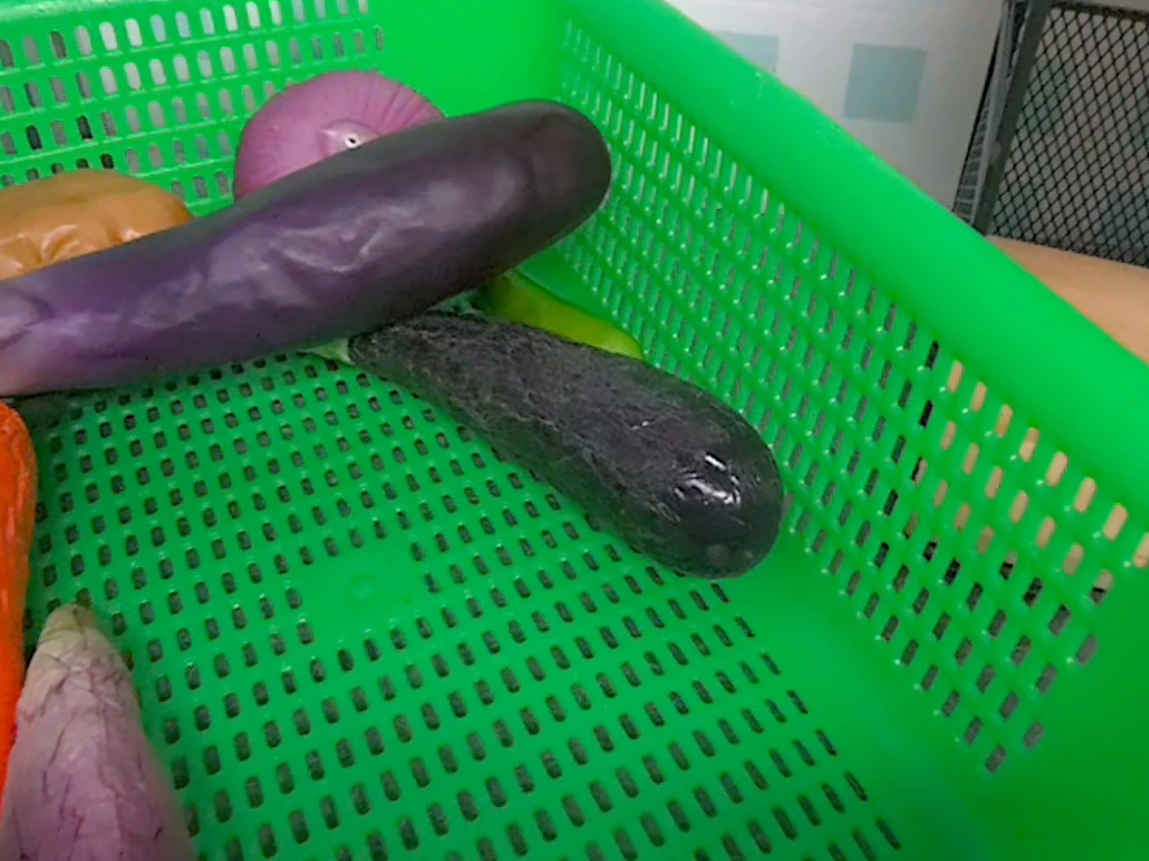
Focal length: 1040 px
Which border of the frame, right or left, lies nearest the purple onion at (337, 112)?
(A) left
(B) right
A
If the box drawn around the dark aubergine at (594, 421) is expanded until it covers the purple aubergine at (419, 215) too, which vertical edge of the box stays where it was, the right or left one?
(A) right
(B) left
A
If the dark aubergine at (594, 421) and the purple onion traded places, would the purple onion end up to the left or right of the dark aubergine at (594, 421)?
(A) right
(B) left
A
Would a line sliding down from the top of the photo reach the purple onion before the dark aubergine at (594, 421)?
(A) yes
(B) no
A
